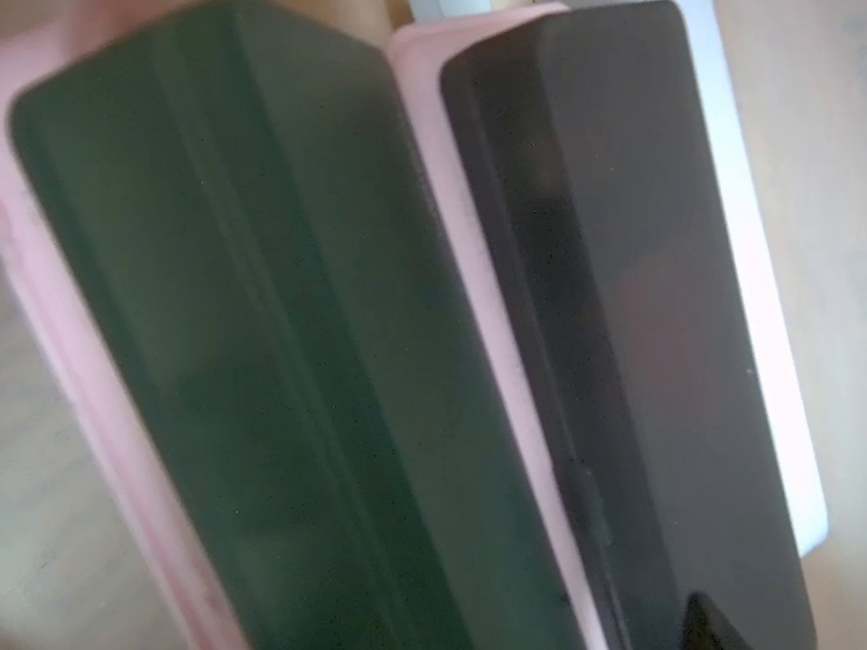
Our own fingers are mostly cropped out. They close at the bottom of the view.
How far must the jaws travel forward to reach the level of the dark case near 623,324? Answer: 3.4 cm
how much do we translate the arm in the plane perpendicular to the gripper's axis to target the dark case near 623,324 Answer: Right: 2.3 cm; up: 3.4 cm
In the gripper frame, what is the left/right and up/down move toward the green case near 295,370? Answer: Left: 2.1 cm; up: 5.3 cm
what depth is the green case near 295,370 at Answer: 6.3 cm
